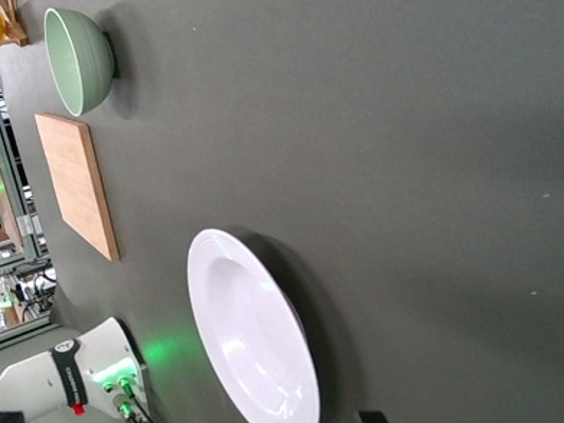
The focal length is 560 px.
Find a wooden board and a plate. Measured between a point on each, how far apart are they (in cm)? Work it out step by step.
Wooden board: pixel (75, 179), depth ≈ 102.2 cm
Plate: pixel (251, 332), depth ≈ 57.0 cm
Offset across the image ≈ 35.5 cm
Depth offset = 102.2 − 57.0 = 45.2 cm
Straight-line distance = √(offset across the image² + depth offset²) = √(35.5² + 45.2²) = 57.5 cm
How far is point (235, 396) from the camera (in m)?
0.596
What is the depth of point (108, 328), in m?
1.117
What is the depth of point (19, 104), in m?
1.368
